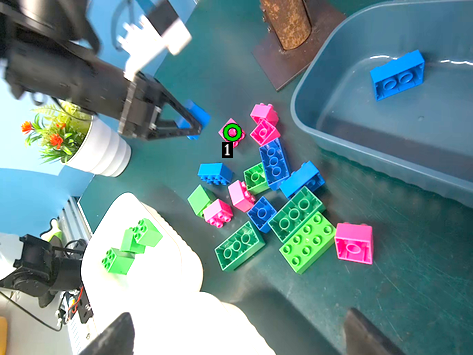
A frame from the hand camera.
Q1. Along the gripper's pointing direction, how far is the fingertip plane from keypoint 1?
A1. 32.8cm.

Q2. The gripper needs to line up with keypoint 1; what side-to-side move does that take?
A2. 0.3cm to the right.

